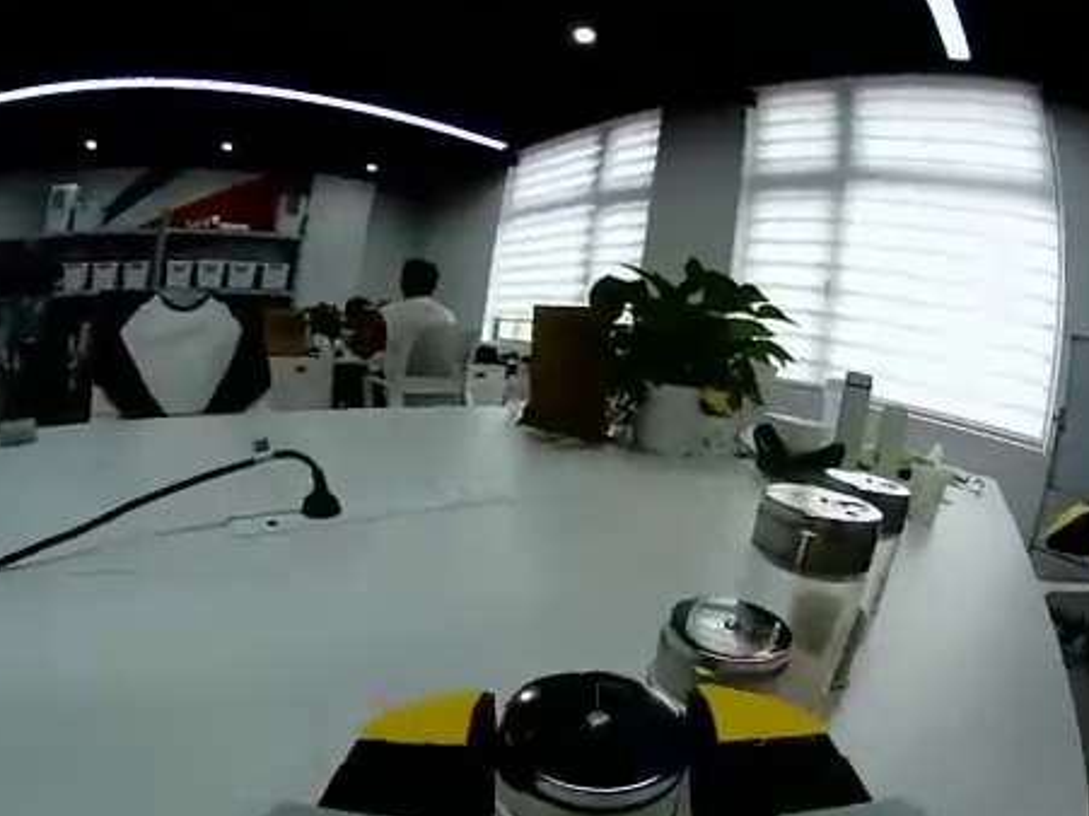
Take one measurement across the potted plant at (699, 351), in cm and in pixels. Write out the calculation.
Physical size ≈ 30.3 cm
Endpoints: (611, 373), (773, 333)
Size in pixels = sqrt((773 - 611)^2 + (373 - 333)^2) = 167 px
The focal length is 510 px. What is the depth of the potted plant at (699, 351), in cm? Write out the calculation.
Depth = focal length * physical size / size in pixels = 510 * 30.3 / 167 = 92.5 cm
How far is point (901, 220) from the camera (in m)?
1.846
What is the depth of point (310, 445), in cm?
64.4
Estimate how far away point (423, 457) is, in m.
0.664
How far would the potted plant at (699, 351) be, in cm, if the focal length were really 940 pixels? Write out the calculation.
Depth = focal length * physical size / size in pixels = 940 * 30.3 / 167 = 170.6 cm
